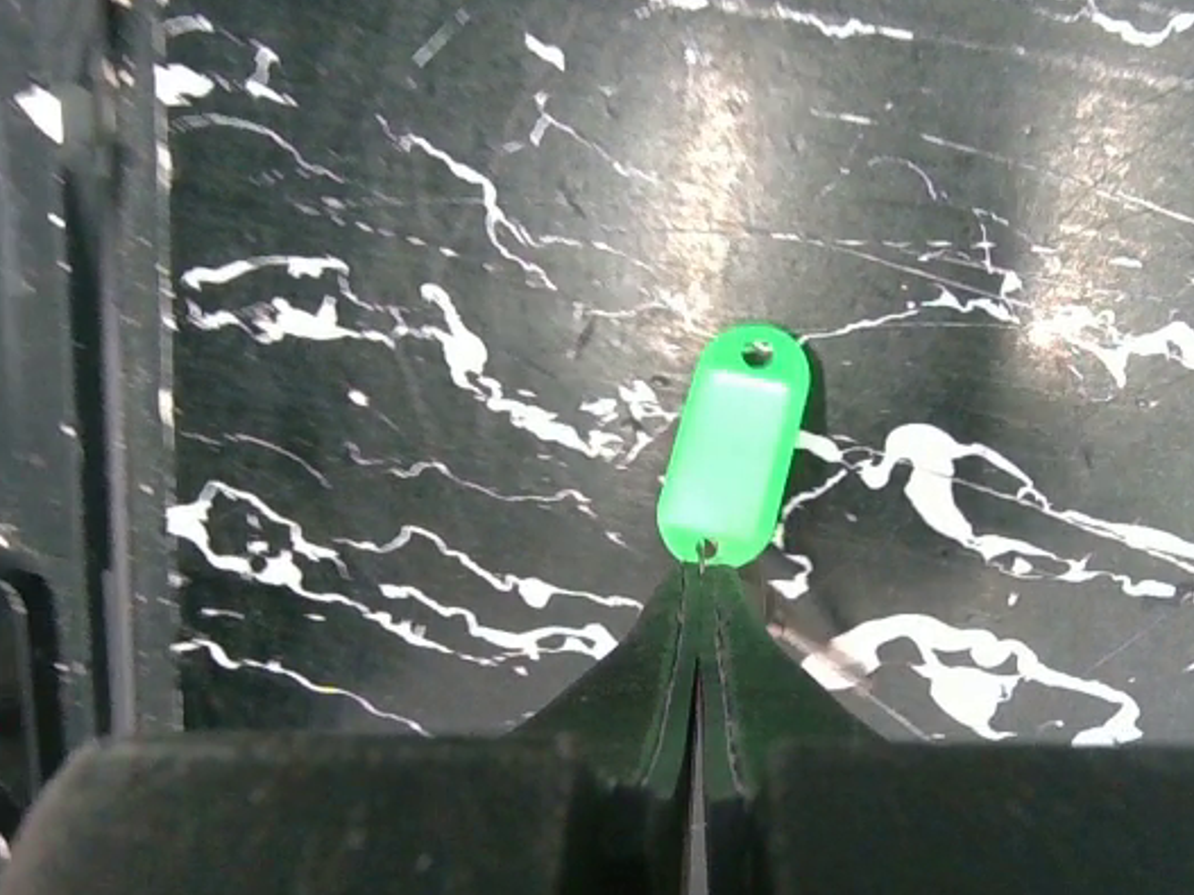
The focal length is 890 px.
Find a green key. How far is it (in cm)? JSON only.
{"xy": [732, 445], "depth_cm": 16.0}
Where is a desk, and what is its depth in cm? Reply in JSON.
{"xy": [1163, 214], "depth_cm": 15.1}
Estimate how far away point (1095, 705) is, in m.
0.179
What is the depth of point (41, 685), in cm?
25.6
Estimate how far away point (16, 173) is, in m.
0.214
